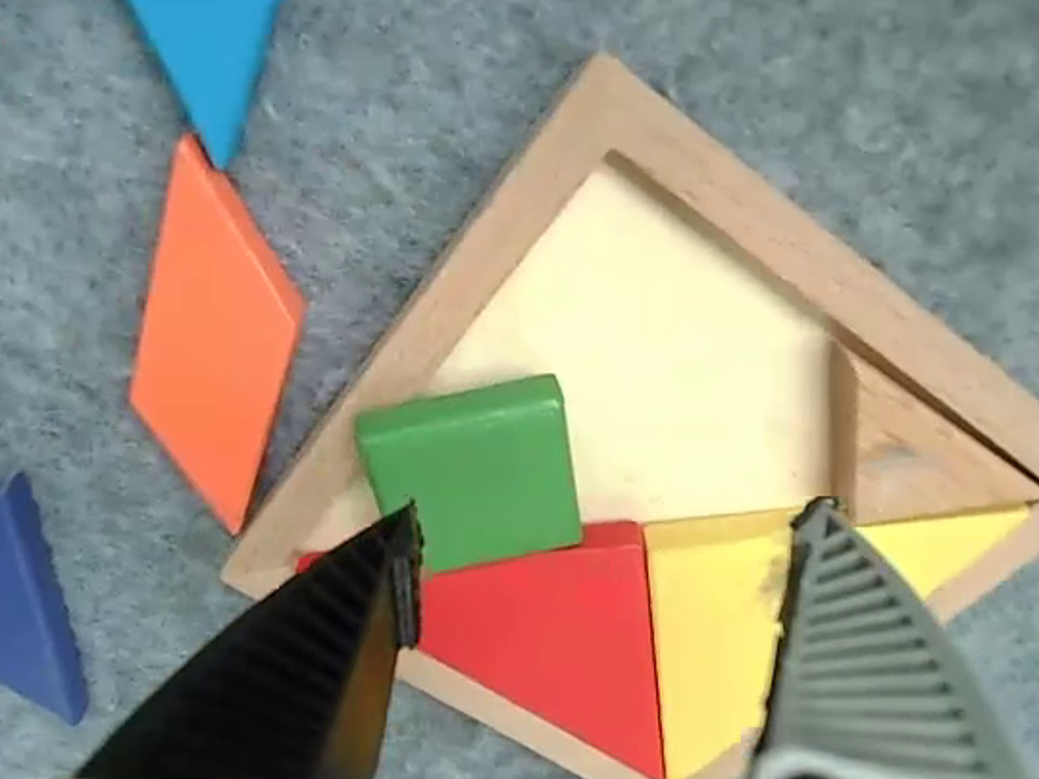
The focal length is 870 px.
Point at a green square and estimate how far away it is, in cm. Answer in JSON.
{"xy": [478, 456], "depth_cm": 15.0}
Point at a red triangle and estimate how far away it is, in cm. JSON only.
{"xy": [551, 626], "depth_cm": 17.4}
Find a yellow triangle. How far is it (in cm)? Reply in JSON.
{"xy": [714, 568], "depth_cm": 16.4}
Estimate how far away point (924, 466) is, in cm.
15.3
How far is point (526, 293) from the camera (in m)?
0.15
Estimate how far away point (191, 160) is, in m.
0.14
